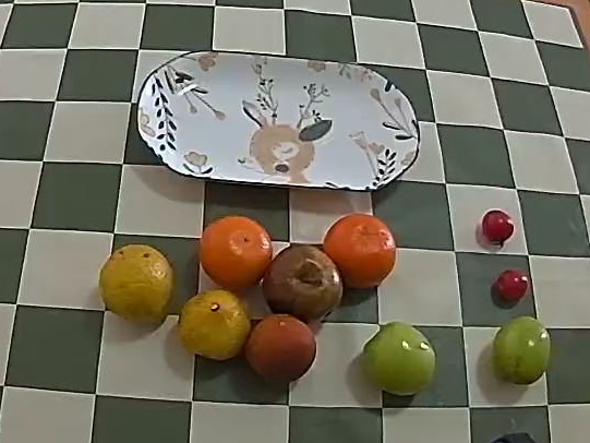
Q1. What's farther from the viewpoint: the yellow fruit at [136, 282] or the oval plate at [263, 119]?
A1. The oval plate lies farther out.

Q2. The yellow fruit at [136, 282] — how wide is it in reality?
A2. That'd be about 5.9 centimetres.

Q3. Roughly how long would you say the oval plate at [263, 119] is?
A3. 27.9 centimetres, roughly.

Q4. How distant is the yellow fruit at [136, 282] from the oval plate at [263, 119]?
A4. 22.9 centimetres or so.

